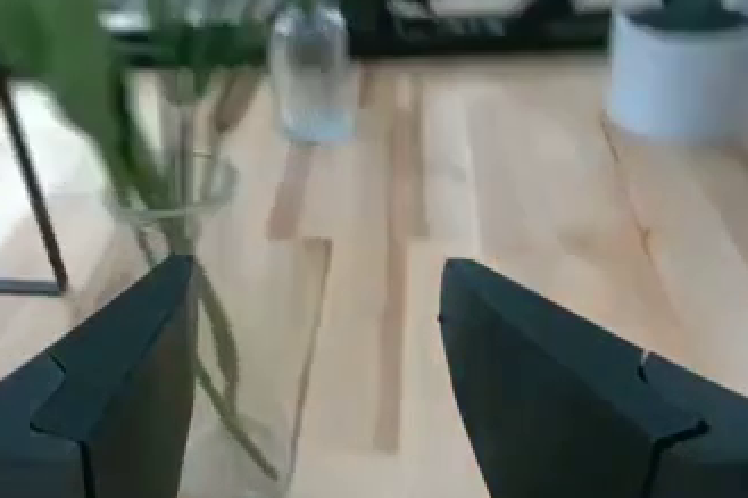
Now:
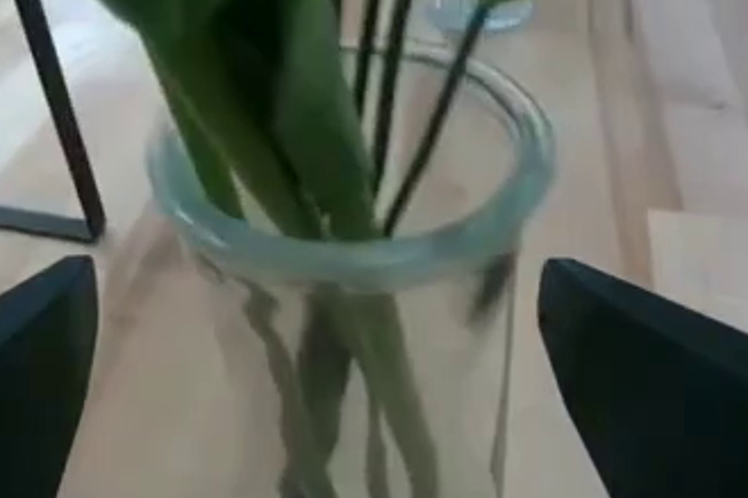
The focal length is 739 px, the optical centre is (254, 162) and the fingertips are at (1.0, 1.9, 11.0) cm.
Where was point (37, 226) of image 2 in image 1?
[21, 288]
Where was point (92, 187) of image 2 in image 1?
[62, 254]
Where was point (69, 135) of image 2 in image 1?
[49, 219]
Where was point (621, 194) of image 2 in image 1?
[393, 233]
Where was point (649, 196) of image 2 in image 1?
[409, 233]
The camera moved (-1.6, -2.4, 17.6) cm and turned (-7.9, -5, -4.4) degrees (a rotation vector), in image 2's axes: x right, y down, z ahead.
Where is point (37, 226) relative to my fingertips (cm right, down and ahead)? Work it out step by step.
Same point in image 1: (21, 288)
Lens distortion: small
Corrected for the turn = (21, 288) rotated by (7.9, 5, 4.4) degrees = (88, 168)
Parallax in y = 168 - 226 = -58 px
Pixels from centre = 168 - 162 = 6 px
Depth = (focal length * move down - pixels from centre * move ahead) / parallax = (739 * (-2.4) - 6 * 17.6) / (-58) = (-1773.6 - 105.6) / (-58) = -1879.2 / (-58) = 32.4 cm
Right of the camera = (x - centre x) * depth / focal length = (37 - 254) * 32.4 / 739 = -9.5 cm
Down from the camera = (y - centre y) * depth / focal length = (226 - 162) * 32.4 / 739 = 2.8 cm
Offset = (right, down, depth) - fingertips = (-9.5, 2.8, 32.4) - (1.0, 1.9, 11.0) = (-10.5, 0.9, 21.4) cm
Between the fingers? no
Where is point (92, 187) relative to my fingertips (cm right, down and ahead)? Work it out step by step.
Same point in image 1: (62, 254)
Lens distortion: small
Corrected for the turn = (62, 254) rotated by (7.9, 5, 4.4) degrees = (128, 139)
Parallax in y = 139 - 187 = -48 px
Pixels from centre = 139 - 162 = -23 px
Depth = (focal length * move down - pixels from centre * move ahead) / parallax = (739 * (-2.4) - (-23) * 17.6) / (-48) = (-1773.6 - (-404.8)) / (-48) = -1368.8 / (-48) = 28.5 cm
Right of the camera = (x - centre x) * depth / focal length = (92 - 254) * 28.5 / 739 = -6.2 cm
Down from the camera = (y - centre y) * depth / focal length = (187 - 162) * 28.5 / 739 = 1.0 cm
Offset = (right, down, depth) - fingertips = (-6.2, 1.0, 28.5) - (1.0, 1.9, 11.0) = (-7.2, -0.9, 17.5) cm
Between the fingers? no
